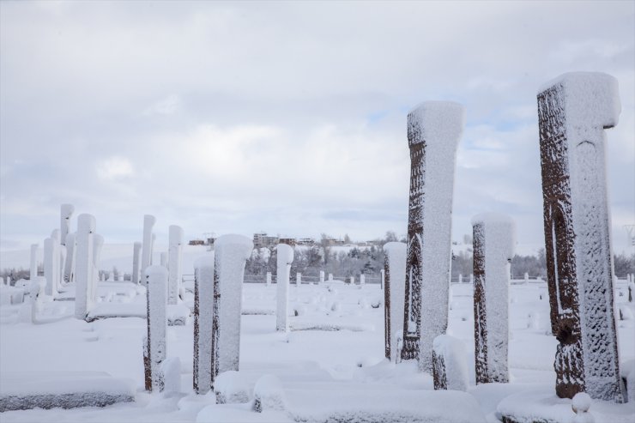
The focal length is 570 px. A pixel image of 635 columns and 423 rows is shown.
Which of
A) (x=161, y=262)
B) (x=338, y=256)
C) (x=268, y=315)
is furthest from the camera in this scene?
(x=338, y=256)

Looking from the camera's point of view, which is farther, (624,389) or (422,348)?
(422,348)

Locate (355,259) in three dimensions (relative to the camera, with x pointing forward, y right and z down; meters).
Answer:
(60.16, 4.01, 5.05)

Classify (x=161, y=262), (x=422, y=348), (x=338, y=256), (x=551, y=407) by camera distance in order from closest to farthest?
(x=551, y=407) → (x=422, y=348) → (x=161, y=262) → (x=338, y=256)

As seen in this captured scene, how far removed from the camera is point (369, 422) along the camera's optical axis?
4.33 m

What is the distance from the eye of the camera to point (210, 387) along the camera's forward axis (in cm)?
725

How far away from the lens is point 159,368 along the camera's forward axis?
821cm

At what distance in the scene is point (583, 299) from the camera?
4.80m

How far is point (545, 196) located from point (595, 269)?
78 centimetres

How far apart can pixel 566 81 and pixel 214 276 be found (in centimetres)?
446

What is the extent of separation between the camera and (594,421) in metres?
4.06

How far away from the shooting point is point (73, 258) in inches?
1058

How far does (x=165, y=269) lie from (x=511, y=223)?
16.0 ft

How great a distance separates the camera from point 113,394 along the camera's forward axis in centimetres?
739

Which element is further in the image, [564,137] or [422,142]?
[422,142]

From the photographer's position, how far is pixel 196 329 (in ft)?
24.6

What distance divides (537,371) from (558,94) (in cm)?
519

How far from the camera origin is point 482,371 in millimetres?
6785

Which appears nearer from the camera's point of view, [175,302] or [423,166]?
[423,166]

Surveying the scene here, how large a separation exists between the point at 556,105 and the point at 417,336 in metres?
3.49

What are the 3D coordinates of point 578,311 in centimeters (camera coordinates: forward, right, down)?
(480, 219, 84)

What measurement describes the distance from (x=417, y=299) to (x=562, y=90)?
338 cm

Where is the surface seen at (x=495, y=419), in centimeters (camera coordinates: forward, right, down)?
(495, 154, 180)
